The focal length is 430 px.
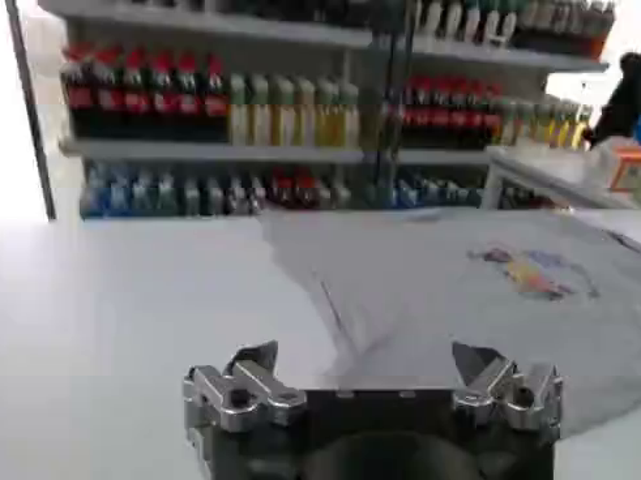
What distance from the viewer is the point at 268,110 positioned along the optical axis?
1331mm

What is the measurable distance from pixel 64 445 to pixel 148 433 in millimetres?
49

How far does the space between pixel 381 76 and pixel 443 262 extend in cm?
91.0

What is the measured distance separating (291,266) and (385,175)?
3.097 feet

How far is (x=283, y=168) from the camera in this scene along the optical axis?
155.7 cm

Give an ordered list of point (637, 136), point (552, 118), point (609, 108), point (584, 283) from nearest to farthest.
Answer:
point (584, 283)
point (637, 136)
point (609, 108)
point (552, 118)

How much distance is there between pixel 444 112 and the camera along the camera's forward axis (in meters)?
1.491

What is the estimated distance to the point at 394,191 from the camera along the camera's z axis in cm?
156.4

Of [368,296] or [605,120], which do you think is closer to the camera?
[368,296]

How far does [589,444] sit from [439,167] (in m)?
1.529

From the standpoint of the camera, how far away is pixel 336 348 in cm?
38.5

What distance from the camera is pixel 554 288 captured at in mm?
520

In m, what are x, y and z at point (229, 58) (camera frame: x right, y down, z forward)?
(-0.317, -0.634, 1.523)

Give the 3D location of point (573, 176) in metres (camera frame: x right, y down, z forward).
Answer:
(0.683, -0.171, 1.125)

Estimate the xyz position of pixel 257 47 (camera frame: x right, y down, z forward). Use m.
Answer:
(-0.219, -0.677, 1.533)

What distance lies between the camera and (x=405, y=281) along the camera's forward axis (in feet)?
1.669

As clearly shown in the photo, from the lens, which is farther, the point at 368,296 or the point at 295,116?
the point at 295,116

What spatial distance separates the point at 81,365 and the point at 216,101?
1.074 m

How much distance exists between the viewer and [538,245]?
25.10 inches

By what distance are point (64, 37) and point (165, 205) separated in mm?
597

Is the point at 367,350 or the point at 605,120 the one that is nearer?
the point at 367,350

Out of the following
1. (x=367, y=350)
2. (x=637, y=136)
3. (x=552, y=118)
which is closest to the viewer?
(x=367, y=350)

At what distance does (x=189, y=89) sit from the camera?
4.131 ft
